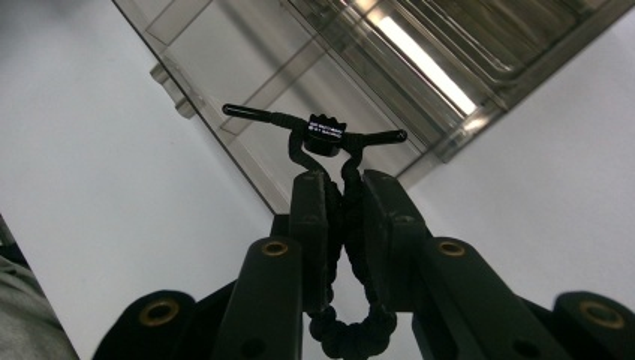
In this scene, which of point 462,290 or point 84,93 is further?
point 84,93

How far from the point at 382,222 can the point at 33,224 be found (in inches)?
12.40

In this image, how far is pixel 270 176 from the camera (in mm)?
234

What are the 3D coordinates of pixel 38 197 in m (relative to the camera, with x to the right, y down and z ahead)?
(-0.233, 0.015, 0.270)

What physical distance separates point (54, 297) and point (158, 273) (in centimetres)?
9.3

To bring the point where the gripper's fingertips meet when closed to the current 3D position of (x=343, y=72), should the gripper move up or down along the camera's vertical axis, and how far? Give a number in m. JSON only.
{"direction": "up", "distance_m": 0.082}

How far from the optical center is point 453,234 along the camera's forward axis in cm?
20.6

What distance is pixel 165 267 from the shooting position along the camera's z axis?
9.49 inches

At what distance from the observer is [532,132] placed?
0.204m

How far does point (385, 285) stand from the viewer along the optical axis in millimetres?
78

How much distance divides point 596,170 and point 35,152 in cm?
41.7

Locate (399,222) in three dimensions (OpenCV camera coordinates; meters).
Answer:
(0.019, 0.010, 0.074)

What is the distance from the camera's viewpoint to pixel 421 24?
0.223m

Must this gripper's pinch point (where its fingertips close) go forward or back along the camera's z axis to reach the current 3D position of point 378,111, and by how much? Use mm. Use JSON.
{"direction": "forward", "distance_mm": 111}

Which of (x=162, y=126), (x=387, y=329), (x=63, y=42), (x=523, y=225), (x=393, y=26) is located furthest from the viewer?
(x=63, y=42)

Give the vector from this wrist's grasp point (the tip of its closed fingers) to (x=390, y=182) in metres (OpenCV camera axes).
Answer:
(0.012, -0.006, -0.018)

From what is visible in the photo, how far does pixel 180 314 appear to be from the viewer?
0.056 meters

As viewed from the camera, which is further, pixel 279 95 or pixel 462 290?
pixel 279 95

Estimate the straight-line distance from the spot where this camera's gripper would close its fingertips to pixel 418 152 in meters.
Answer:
0.121

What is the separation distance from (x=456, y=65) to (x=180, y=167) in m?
0.210

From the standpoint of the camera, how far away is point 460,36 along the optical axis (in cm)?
21.7

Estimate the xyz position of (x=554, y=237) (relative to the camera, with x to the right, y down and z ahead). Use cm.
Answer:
(14.4, 3.5, 19.5)

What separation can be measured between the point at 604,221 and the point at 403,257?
7.46 inches

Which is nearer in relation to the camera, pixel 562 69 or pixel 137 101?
pixel 562 69

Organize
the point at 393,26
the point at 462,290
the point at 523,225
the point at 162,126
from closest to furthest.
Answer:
the point at 462,290, the point at 523,225, the point at 393,26, the point at 162,126

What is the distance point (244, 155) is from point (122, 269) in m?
0.130

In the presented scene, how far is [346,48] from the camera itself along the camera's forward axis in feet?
0.764
